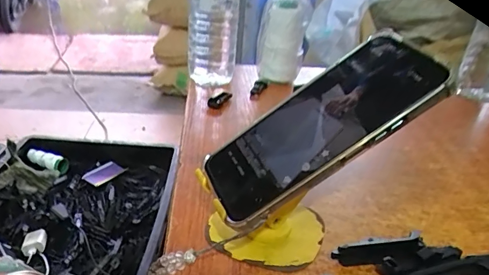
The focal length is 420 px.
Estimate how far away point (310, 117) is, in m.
0.286
